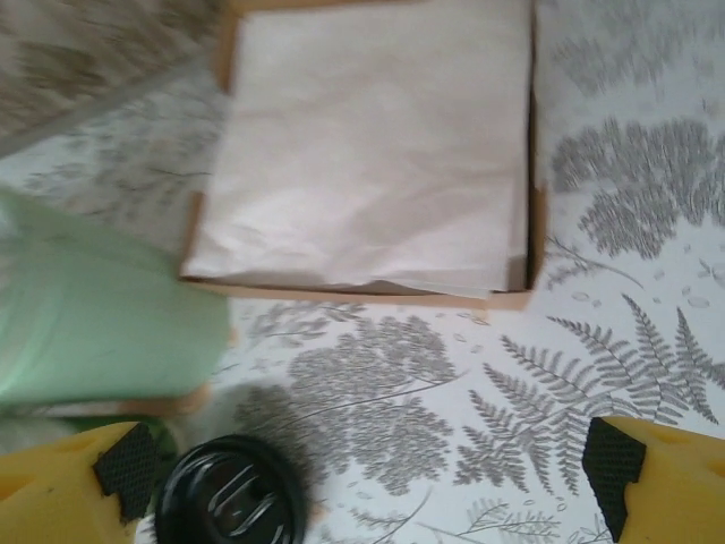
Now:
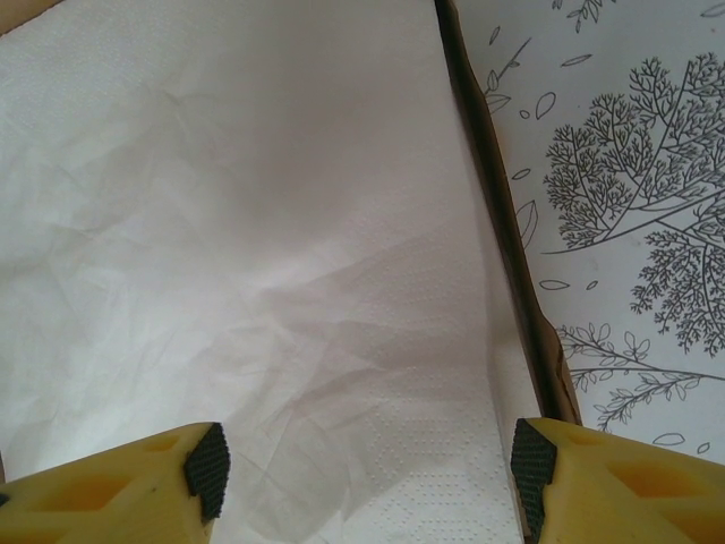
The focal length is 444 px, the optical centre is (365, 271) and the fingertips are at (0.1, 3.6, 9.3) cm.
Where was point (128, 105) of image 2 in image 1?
[366, 54]
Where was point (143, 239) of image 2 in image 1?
[353, 111]
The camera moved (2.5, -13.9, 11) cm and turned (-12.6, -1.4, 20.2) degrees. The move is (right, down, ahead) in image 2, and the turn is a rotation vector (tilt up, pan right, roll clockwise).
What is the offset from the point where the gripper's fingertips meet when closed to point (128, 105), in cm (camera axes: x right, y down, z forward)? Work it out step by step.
Same point in image 1: (366, 54)
Lens distortion: small
Without the rotation = (366, 54) rotated by (12.6, 1.4, -20.2) degrees = (273, -67)
Disparity in y = -67 - 105 = -172 px
Pixels from centre = -67 - 271 = -338 px
Depth = (focal length * move down - pixels from centre * move ahead) / disparity = (444 * (-13.9) - (-338) * 11) / (-172) = (-6171.6 - (-3718)) / (-172) = -2453.6 / (-172) = 14.3 cm
Right of the camera: about -7.8 cm
Down from the camera: about -5.4 cm
From the fingertips = (right, down, depth) - fingertips = (-7.8, -5.4, 14.3) - (0.1, 3.6, 9.3) = (-7.9, -9.0, 5.0) cm
Between the fingers? no
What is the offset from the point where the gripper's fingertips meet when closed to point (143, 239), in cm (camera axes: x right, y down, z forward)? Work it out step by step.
Same point in image 1: (353, 111)
Lens distortion: small
Without the rotation = (353, 111) rotated by (12.6, 1.4, -20.2) degrees = (284, 6)
Disparity in y = 6 - 239 = -233 px
Pixels from centre = 6 - 271 = -265 px
Depth = (focal length * move down - pixels from centre * move ahead) / disparity = (444 * (-13.9) - (-265) * 11) / (-233) = (-6171.6 - (-2915)) / (-233) = -3256.6 / (-233) = 14.0 cm
Right of the camera = (x - centre x) * depth / focal length = (143 - 365) * 14.0 / 444 = -7.0 cm
Down from the camera = (y - centre y) * depth / focal length = (239 - 271) * 14.0 / 444 = -1.0 cm
From the fingertips = (right, down, depth) - fingertips = (-7.0, -1.0, 14.0) - (0.1, 3.6, 9.3) = (-7.1, -4.6, 4.7) cm
Between the fingers? no
